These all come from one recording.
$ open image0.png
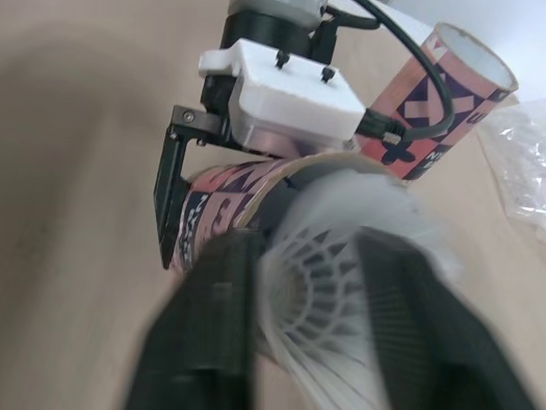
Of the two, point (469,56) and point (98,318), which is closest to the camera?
Point (98,318).
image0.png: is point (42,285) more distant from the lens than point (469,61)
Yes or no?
No.
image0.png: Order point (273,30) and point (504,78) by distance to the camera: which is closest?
Point (273,30).
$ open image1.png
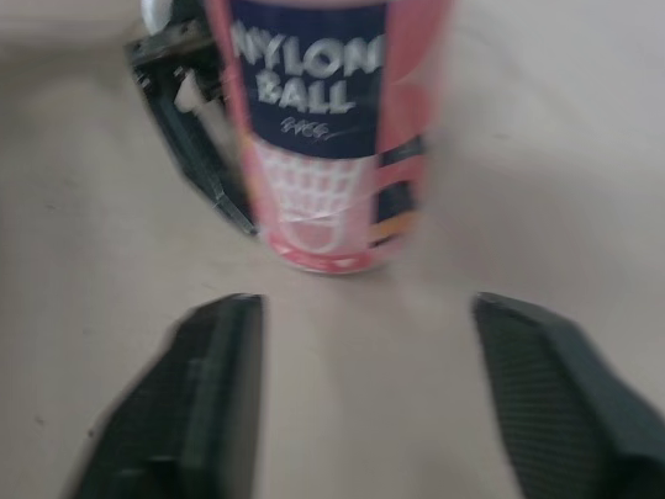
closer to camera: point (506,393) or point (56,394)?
Point (506,393).
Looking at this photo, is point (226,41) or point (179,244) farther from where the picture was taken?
Point (179,244).
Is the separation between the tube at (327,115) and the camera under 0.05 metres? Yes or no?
No.
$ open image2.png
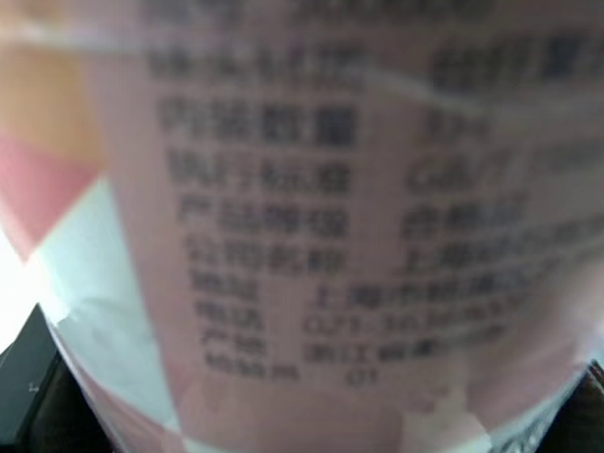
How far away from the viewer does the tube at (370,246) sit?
0.044 metres.
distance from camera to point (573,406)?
0.067 metres.
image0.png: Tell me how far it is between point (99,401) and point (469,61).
0.279 metres.
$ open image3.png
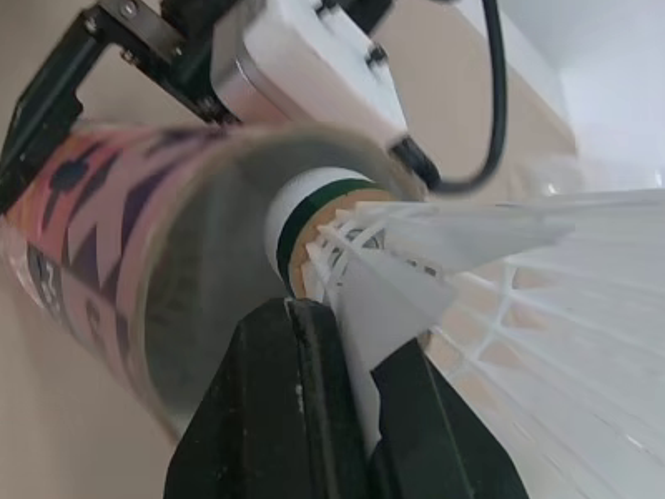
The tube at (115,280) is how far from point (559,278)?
0.074 metres.
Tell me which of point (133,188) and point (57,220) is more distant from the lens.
Point (57,220).
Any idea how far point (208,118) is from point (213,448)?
0.144 metres.
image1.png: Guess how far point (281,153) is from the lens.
0.133 metres.
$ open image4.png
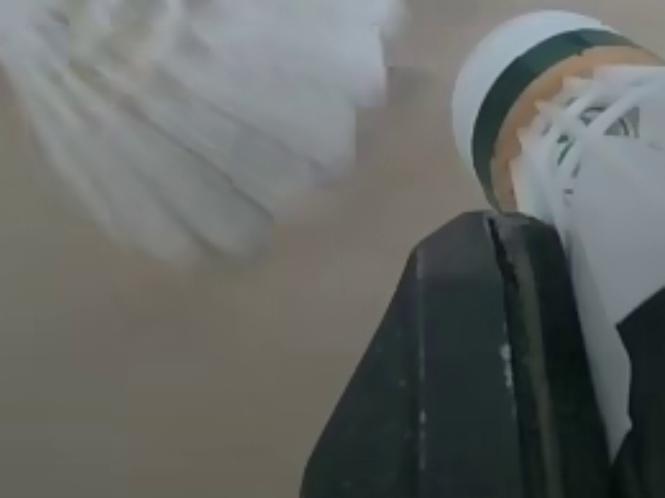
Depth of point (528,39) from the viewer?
0.124 metres.
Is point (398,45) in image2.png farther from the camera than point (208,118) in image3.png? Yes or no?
No.
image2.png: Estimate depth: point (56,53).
0.039 metres.
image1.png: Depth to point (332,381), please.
0.145 metres.
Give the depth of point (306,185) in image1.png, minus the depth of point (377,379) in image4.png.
0.069 metres.
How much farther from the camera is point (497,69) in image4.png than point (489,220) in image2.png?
0.077 metres.
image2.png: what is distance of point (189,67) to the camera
0.038 metres.
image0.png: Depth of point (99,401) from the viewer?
0.183 metres.
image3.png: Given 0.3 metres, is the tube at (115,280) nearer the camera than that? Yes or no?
Yes.
